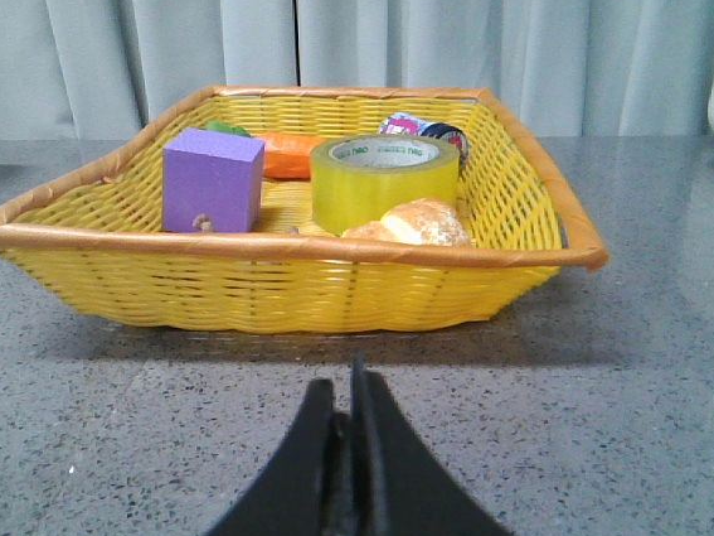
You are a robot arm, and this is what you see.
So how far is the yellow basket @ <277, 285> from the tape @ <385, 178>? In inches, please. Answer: About 6.2 in apart.
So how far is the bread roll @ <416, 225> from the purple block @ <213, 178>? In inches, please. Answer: About 6.3 in apart.
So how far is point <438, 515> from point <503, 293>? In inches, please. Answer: About 8.8 in apart.
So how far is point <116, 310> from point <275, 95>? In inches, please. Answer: About 14.2 in apart.
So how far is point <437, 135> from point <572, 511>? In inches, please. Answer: About 14.0 in apart.
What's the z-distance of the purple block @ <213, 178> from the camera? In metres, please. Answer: About 0.408 m from the camera.
